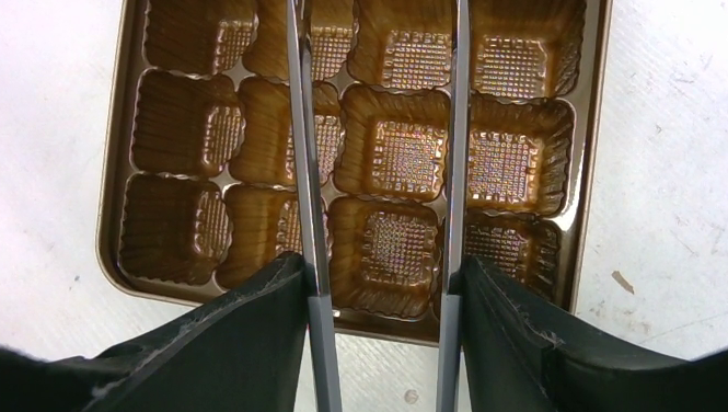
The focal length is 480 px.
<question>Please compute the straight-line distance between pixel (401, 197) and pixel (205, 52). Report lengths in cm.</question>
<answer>Roughly 11.8 cm</answer>
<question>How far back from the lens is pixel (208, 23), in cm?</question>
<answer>Roughly 23.1 cm</answer>
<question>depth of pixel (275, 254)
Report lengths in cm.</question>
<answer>Roughly 22.0 cm</answer>
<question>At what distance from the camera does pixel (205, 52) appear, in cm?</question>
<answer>Roughly 23.2 cm</answer>
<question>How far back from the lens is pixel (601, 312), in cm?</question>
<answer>Roughly 20.6 cm</answer>
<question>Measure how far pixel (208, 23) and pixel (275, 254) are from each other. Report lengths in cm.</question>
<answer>Roughly 11.5 cm</answer>
